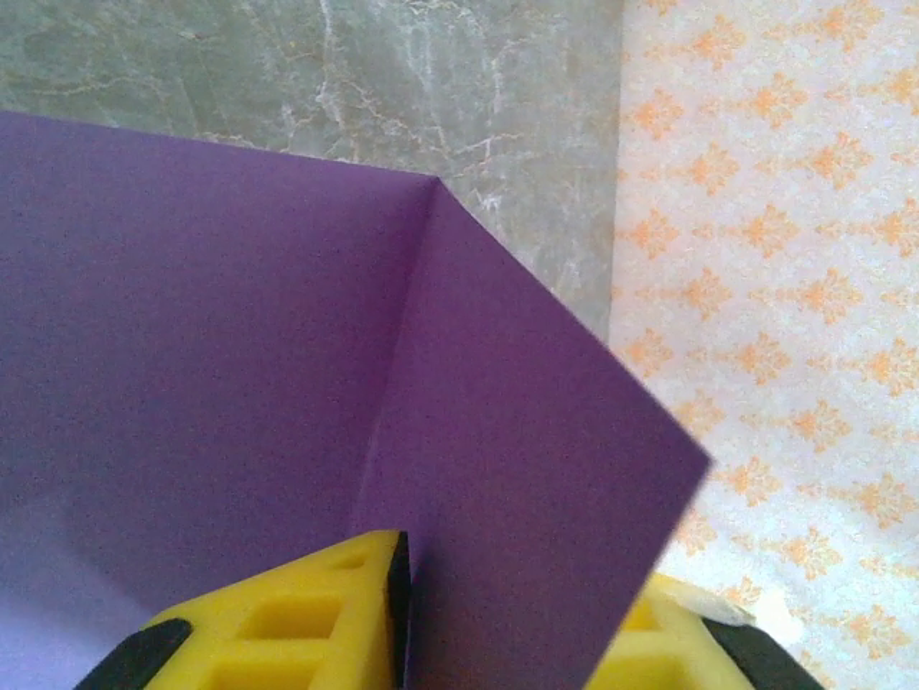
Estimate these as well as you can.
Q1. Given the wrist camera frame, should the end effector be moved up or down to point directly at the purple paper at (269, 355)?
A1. up

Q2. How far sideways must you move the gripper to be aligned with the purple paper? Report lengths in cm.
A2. left by 4.6 centimetres

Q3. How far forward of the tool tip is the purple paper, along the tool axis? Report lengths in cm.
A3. 5.0 centimetres

